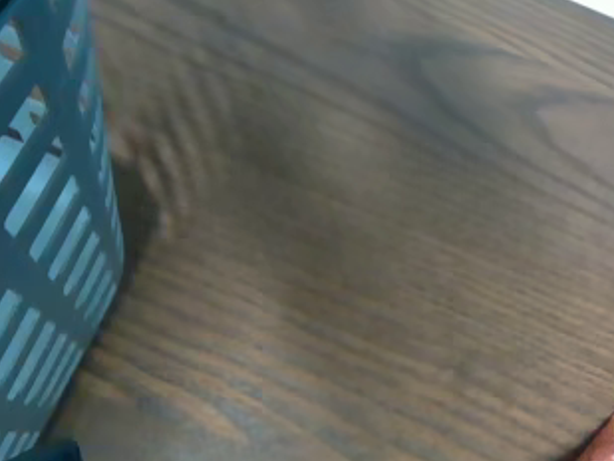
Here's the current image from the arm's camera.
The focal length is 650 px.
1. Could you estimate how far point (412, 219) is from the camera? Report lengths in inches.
Looks like 14.7in.
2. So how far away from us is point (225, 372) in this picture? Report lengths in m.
Point (225, 372) sits about 0.337m away.
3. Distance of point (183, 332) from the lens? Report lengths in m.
About 0.341m.
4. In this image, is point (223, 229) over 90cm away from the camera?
No.
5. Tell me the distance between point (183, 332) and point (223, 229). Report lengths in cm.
Estimated: 6.0cm.
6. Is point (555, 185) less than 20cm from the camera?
No.
